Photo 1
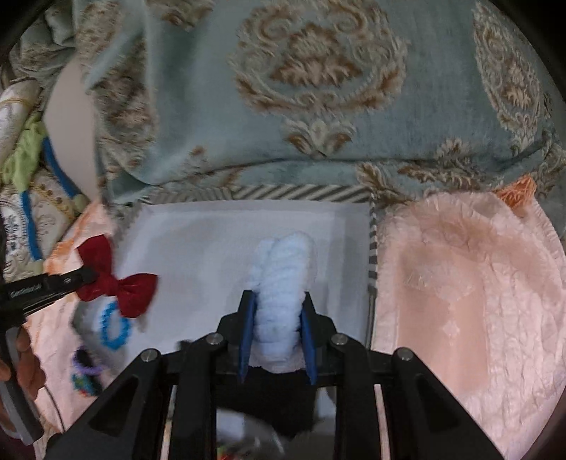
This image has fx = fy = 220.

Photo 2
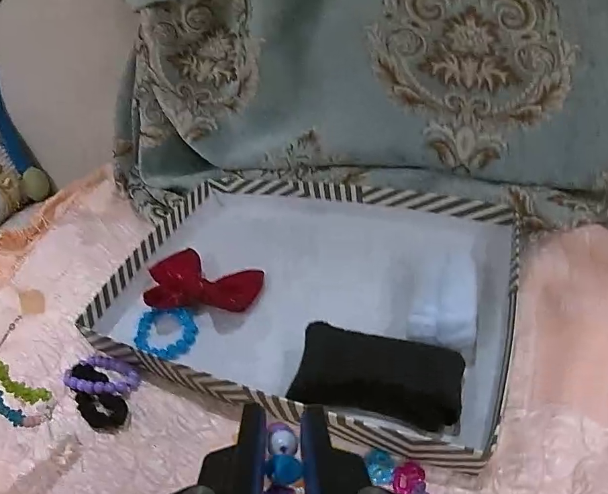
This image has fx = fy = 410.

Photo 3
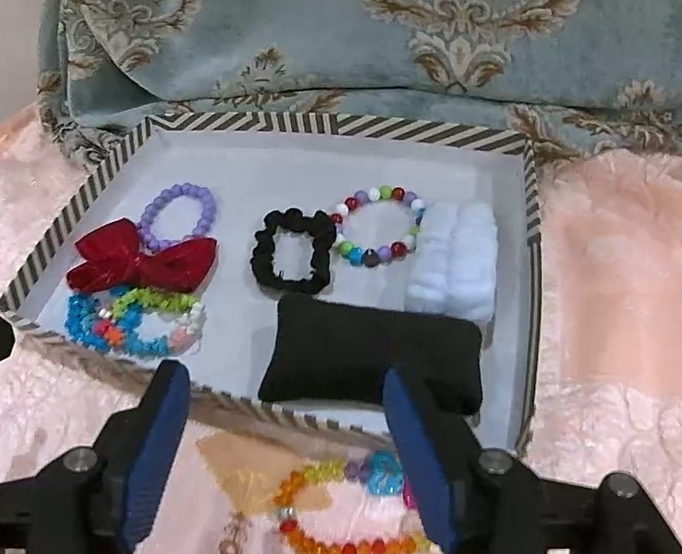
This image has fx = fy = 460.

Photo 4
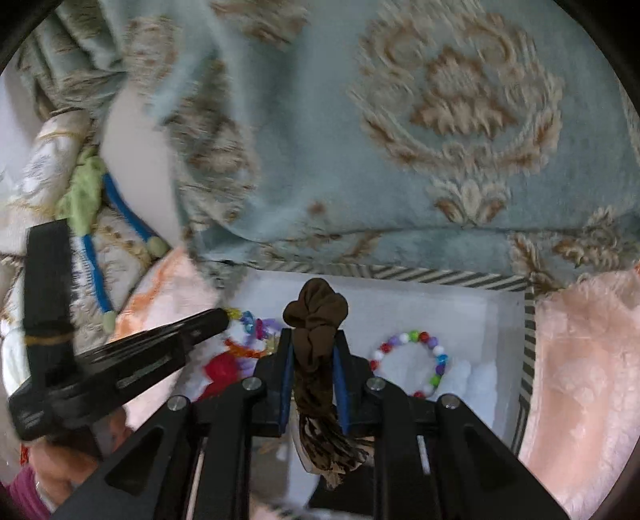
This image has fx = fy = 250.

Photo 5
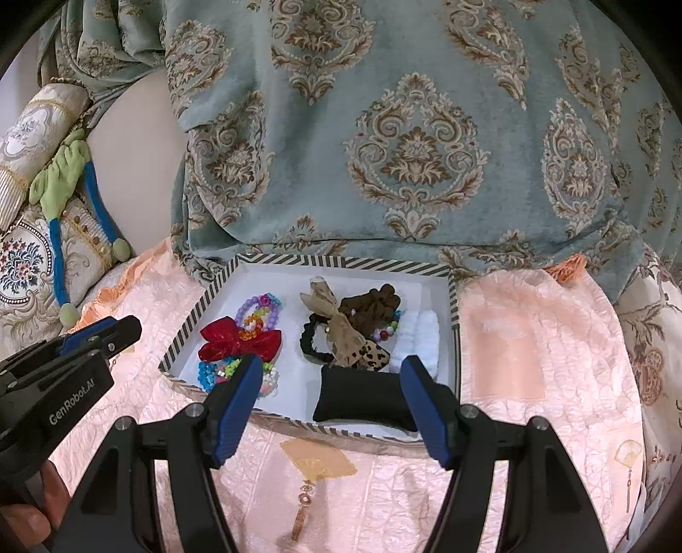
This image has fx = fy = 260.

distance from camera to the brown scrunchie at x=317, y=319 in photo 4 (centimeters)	12
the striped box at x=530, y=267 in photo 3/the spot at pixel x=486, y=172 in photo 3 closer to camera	striped box at x=530, y=267 in photo 3
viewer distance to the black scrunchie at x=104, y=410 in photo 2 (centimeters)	26
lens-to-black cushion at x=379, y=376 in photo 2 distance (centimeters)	23
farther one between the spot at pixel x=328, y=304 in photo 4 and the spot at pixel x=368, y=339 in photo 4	spot at pixel x=368, y=339 in photo 4
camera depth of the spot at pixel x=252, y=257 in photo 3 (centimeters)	28
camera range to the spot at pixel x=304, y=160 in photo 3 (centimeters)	35
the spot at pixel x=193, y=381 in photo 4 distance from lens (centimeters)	25
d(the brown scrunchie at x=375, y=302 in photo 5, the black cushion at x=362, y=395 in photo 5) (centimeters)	12
